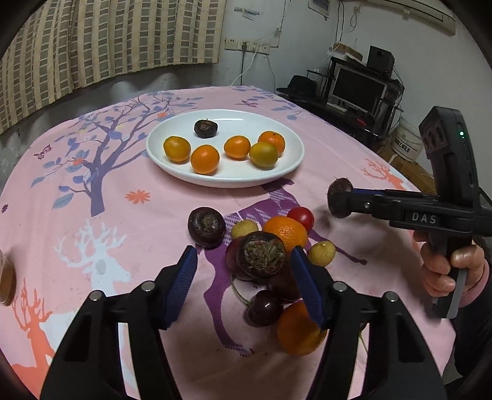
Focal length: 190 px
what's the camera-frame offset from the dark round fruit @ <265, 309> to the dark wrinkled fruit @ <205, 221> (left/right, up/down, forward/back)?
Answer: 5.1 cm left, then 6.1 cm up, then 5.0 cm forward
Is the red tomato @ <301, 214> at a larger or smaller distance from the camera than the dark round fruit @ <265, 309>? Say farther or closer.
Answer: farther
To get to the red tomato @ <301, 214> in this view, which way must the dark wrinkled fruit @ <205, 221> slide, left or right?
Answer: right
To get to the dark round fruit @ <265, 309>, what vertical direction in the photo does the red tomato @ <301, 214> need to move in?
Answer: down
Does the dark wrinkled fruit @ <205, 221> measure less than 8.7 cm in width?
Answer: yep
